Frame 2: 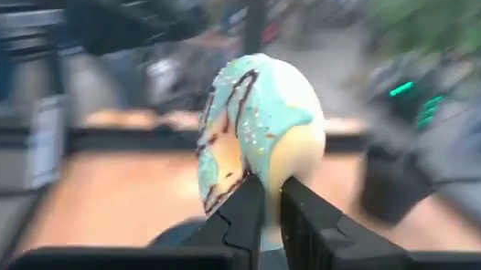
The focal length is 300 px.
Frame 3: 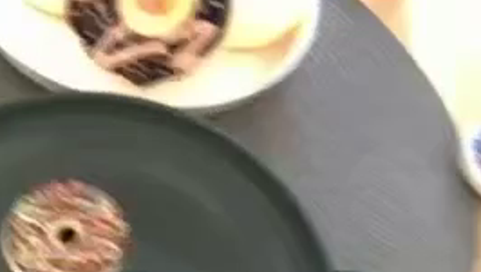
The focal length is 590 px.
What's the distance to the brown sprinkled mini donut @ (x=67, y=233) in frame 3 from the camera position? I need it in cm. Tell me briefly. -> I'd estimate 22.7 centimetres.
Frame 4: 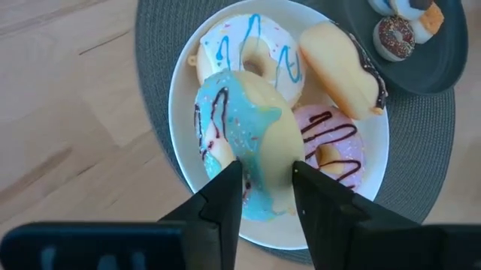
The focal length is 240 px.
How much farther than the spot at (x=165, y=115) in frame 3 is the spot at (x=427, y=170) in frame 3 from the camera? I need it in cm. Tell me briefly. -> The gap is 6.3 centimetres.
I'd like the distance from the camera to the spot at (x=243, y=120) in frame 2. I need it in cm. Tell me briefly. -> 11.1 centimetres.
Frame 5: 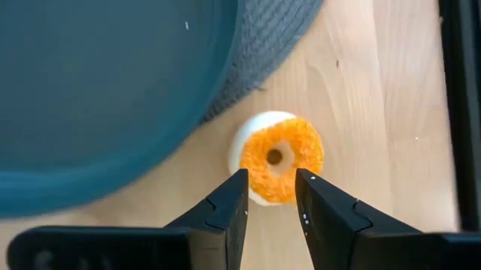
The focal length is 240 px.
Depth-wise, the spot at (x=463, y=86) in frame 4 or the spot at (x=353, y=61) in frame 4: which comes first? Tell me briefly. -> That's the spot at (x=353, y=61) in frame 4.
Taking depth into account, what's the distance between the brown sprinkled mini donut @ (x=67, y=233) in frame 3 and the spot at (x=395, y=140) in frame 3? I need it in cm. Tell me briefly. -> My estimate is 19.0 centimetres.
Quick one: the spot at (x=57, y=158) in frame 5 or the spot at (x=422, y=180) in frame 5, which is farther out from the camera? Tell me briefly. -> It would be the spot at (x=422, y=180) in frame 5.
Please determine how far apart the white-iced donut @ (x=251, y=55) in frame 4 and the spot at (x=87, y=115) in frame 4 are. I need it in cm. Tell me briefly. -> Straight line: 11.9 centimetres.
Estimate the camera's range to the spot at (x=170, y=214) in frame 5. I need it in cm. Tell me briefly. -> I'd estimate 13.6 centimetres.
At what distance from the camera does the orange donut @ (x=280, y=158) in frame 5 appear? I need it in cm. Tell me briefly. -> Estimated at 13.0 centimetres.
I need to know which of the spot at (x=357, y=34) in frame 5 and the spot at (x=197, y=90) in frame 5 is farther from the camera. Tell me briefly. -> The spot at (x=357, y=34) in frame 5 lies farther out.
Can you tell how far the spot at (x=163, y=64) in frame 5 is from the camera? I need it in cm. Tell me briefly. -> Roughly 11.9 centimetres from the viewpoint.
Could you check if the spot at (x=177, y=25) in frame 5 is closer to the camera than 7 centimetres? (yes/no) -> No
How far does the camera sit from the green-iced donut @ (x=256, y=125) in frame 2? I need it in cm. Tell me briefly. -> 10.4 centimetres.
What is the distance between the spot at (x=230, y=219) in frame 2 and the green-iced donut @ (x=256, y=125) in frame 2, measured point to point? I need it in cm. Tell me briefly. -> Somewhere around 4.1 centimetres.
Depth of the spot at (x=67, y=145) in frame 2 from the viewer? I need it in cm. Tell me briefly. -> About 56.7 centimetres from the camera.
